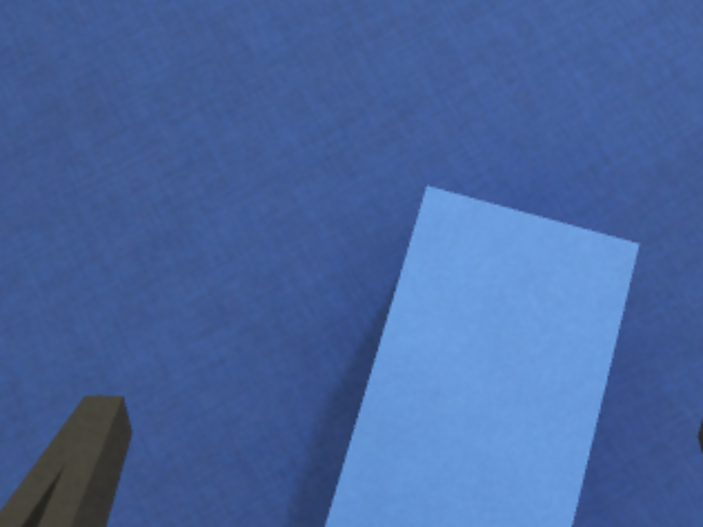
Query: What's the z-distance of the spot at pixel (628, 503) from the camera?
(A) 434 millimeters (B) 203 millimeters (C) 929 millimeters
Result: B
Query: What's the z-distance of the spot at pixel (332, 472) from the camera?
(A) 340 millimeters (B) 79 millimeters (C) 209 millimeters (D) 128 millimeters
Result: C
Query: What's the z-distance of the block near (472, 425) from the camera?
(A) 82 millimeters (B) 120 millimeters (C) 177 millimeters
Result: C
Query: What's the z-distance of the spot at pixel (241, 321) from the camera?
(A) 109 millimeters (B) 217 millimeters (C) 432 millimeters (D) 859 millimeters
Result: B
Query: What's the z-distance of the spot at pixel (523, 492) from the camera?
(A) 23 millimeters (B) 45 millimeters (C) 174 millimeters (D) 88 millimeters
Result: C
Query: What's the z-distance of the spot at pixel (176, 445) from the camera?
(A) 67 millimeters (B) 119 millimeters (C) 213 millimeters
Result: C
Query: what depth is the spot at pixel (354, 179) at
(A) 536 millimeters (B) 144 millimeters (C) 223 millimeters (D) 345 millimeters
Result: C
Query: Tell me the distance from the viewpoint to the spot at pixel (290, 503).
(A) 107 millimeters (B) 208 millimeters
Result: B
